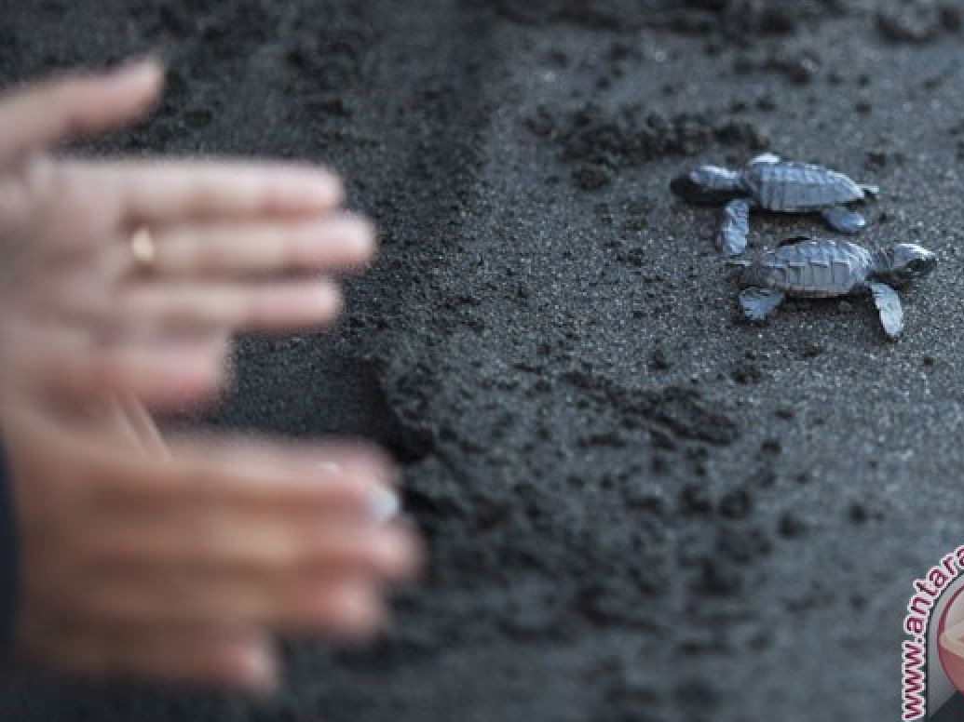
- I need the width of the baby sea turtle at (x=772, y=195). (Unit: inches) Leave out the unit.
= 1.3
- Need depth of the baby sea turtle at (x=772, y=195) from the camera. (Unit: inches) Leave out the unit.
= 26.7
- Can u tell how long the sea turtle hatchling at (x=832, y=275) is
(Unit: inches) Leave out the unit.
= 2.5
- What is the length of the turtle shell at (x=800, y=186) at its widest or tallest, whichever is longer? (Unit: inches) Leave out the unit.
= 1.5
